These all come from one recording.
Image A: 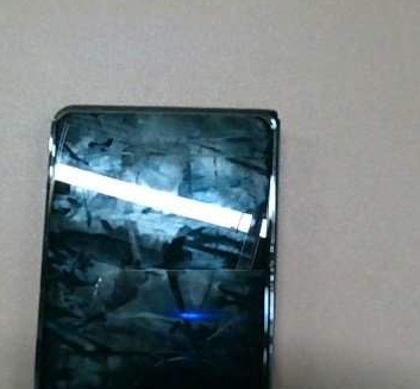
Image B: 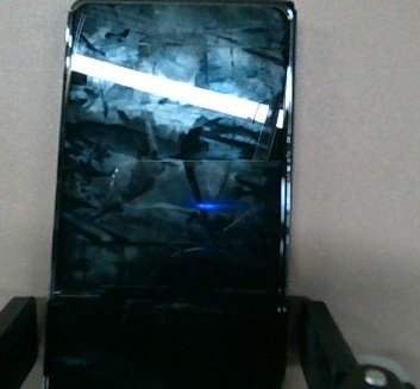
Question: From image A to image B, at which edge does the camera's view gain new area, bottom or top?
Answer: bottom

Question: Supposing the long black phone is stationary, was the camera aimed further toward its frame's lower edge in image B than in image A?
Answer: yes

